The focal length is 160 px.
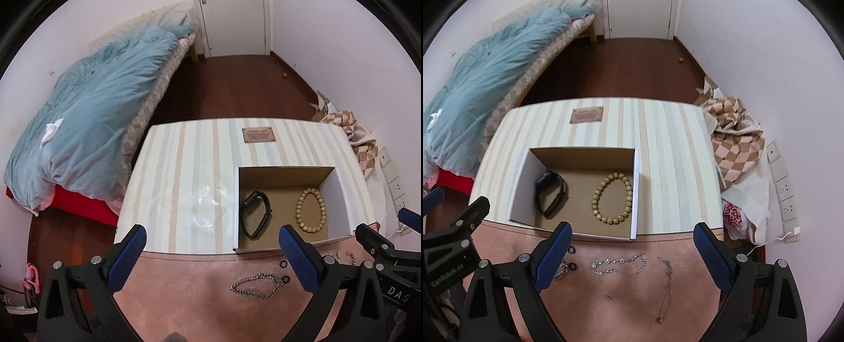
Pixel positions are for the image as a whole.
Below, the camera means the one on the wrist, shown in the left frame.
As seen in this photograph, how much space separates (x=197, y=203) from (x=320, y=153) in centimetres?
30.2

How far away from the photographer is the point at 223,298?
207mm

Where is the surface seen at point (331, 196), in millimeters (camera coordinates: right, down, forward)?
(211, 32, 225)

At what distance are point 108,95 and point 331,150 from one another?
0.618 m

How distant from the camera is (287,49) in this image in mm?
1229

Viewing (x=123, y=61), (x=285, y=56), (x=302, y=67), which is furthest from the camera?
(x=285, y=56)

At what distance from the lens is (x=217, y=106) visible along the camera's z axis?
3.789ft

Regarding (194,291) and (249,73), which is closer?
(194,291)

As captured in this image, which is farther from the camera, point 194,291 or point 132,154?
point 132,154

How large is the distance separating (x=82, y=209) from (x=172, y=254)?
0.519 metres

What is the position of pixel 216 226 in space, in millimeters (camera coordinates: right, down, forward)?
(9, 84, 271)

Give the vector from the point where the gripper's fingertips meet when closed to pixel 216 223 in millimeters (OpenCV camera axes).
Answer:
(10, 43, 143)

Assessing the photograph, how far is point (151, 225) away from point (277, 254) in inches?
9.23

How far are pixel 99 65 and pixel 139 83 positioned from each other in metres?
1.369

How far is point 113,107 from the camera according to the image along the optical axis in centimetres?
34.3

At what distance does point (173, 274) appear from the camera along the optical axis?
23.5 cm

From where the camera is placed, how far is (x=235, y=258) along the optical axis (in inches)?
9.42

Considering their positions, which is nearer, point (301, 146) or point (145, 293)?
point (145, 293)

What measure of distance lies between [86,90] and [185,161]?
0.679 meters

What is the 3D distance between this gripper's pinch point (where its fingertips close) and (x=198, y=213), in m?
0.162

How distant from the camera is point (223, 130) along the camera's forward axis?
1.250 feet

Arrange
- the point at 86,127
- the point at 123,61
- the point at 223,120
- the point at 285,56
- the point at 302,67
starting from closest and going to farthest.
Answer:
1. the point at 86,127
2. the point at 223,120
3. the point at 123,61
4. the point at 302,67
5. the point at 285,56

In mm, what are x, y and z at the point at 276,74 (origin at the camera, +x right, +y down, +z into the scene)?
(703, -1116, 1369)

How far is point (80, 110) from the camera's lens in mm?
300

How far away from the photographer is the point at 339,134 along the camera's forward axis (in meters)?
0.334

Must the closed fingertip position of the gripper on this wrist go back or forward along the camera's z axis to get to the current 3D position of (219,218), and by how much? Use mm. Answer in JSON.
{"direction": "forward", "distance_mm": 147}

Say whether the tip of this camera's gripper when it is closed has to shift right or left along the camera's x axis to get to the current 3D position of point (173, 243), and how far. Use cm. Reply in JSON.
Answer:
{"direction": "left", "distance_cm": 6.7}
